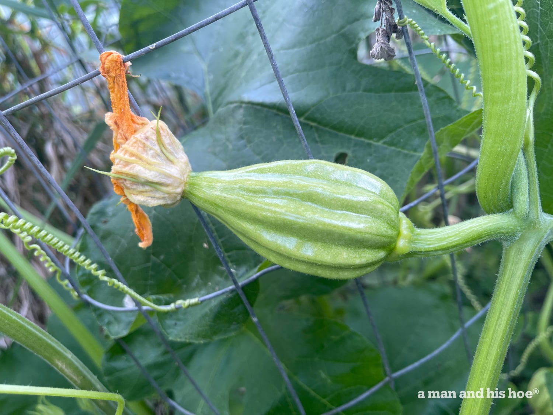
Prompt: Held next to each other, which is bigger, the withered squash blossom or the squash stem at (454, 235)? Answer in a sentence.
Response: Between the withered squash blossom and the squash stem at (454, 235), the one that would be longer end to end is the withered squash blossom.

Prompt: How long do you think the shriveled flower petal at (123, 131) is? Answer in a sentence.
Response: Taking its longest dimension, the shriveled flower petal at (123, 131) measures about 2.8 inches.

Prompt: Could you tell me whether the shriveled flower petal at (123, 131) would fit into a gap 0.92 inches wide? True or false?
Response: true

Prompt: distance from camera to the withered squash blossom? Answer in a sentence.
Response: The camera's distance to the withered squash blossom comes out to 8.2 inches.

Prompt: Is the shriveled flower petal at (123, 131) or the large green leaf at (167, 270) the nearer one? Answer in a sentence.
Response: Weighing the shriveled flower petal at (123, 131) against the large green leaf at (167, 270) for camera distance, the nearer is the shriveled flower petal.

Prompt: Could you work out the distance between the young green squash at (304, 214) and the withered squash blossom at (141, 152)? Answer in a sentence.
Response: The distance separating the young green squash at (304, 214) and the withered squash blossom at (141, 152) is roughly 2.4 inches.

